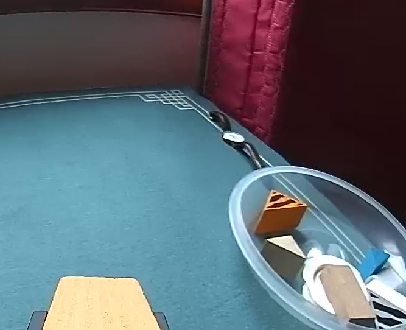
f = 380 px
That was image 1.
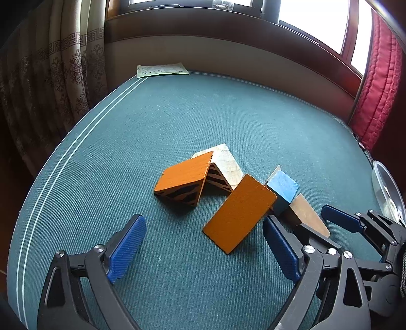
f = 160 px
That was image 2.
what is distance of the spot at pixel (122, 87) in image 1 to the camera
23.7 in

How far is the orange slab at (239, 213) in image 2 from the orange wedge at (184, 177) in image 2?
2.0 in

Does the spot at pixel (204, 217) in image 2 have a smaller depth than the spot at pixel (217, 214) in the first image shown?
yes

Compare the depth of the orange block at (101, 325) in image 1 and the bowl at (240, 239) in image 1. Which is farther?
the bowl

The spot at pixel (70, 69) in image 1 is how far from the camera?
22.4 in

